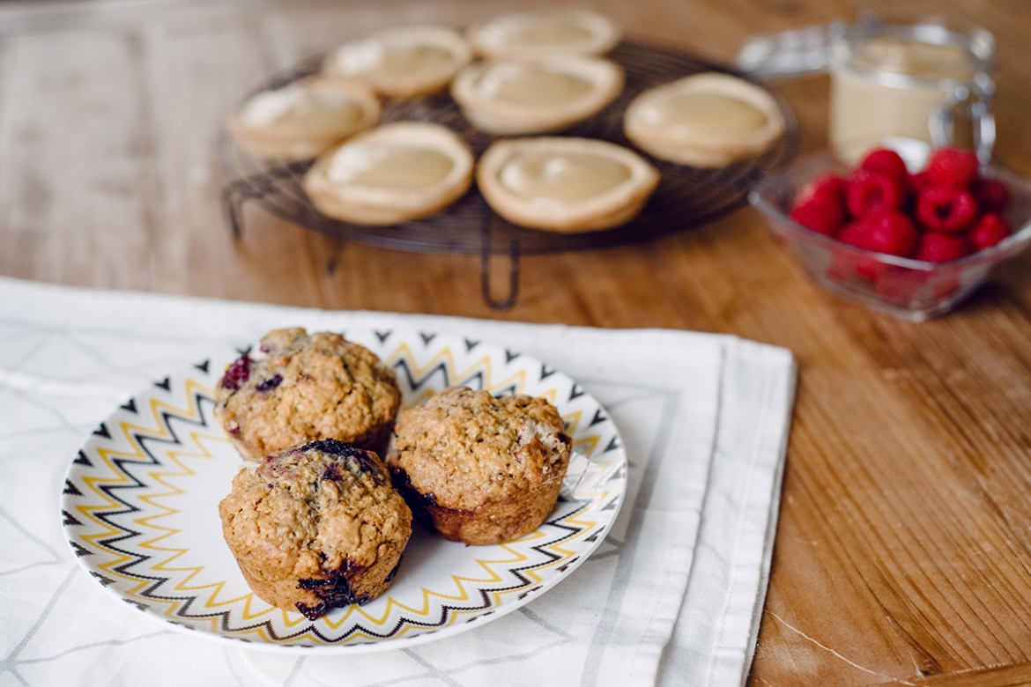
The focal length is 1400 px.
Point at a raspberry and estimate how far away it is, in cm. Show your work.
Pixel: (945, 209)
Opposite edges: (916, 206), (976, 212)
Size in pixels = √((976 − 916)² + (212 − 206)²) = 60 px
Physical size ≈ 2.6 cm
Distance from the camera = focal length × physical size / size in pixels = 1400 × 2.6 / 60 = 60.7 cm
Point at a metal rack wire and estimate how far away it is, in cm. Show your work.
Pixel: (478, 217)
Opposite edges: (226, 201), (795, 151)
Size in pixels = √((795 − 226)² + (201 − 151)²) = 571 px
Physical size ≈ 29.1 cm
Distance from the camera = focal length × physical size / size in pixels = 1400 × 29.1 / 571 = 71.3 cm
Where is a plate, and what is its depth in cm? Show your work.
Pixel: (436, 577)
Opposite edges: (65, 523), (622, 494)
Size in pixels = √((622 − 65)² + (523 − 494)²) = 558 px
Physical size ≈ 19.4 cm
Distance from the camera = focal length × physical size / size in pixels = 1400 × 19.4 / 558 = 48.7 cm
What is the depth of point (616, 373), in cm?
58.9
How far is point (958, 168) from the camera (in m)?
0.61
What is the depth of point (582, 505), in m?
0.49
